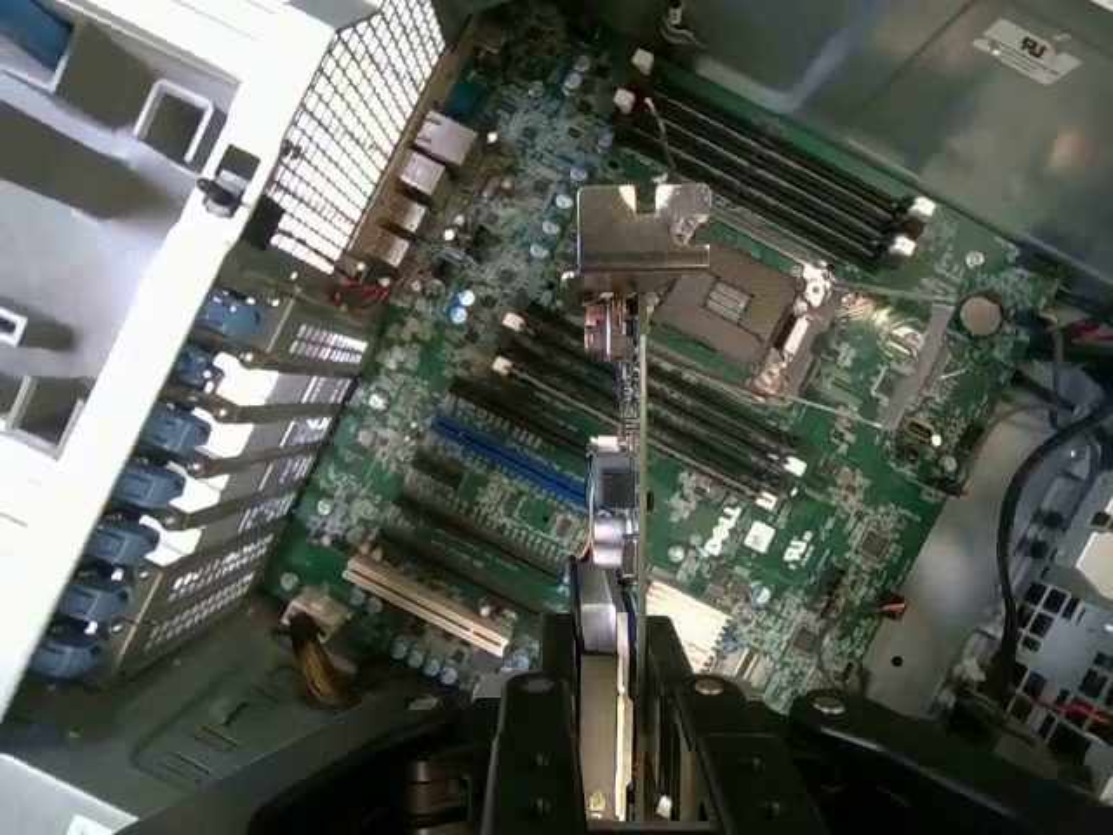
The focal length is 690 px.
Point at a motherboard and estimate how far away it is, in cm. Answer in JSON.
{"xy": [802, 479], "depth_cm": 33.3}
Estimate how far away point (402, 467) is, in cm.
33.6
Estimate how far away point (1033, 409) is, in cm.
33.3
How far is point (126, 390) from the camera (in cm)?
18.4
